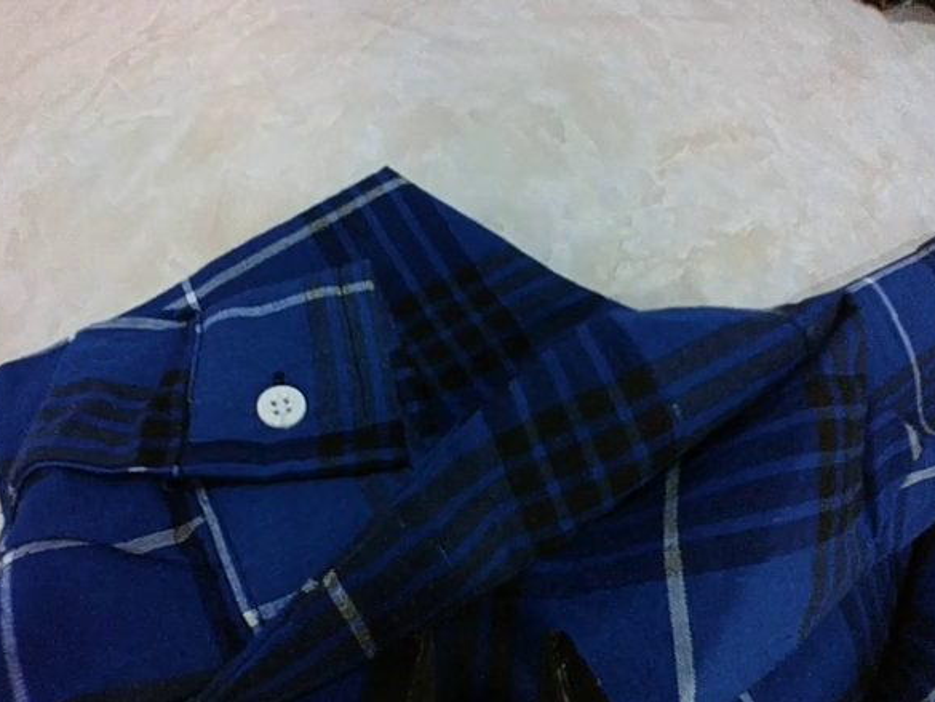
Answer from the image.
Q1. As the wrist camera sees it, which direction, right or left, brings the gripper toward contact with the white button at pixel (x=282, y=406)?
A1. left

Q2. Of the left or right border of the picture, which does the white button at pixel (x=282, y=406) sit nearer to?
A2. left

